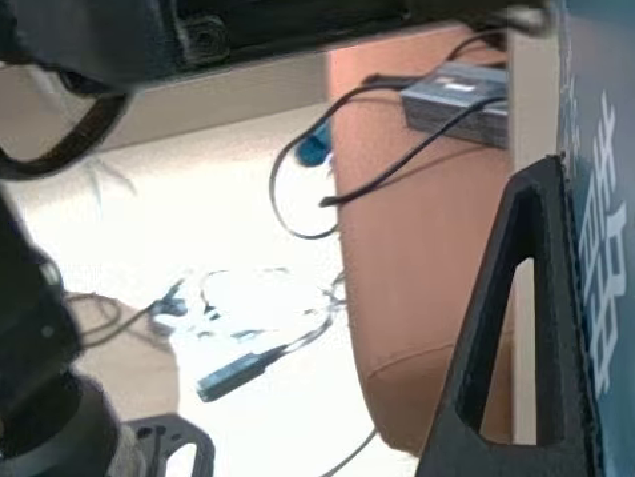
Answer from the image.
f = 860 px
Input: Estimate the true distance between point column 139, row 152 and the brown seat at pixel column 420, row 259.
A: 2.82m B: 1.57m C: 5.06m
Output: B
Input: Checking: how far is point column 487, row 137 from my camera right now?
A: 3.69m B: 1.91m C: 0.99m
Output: C
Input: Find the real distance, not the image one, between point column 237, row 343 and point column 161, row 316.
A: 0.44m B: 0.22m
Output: B
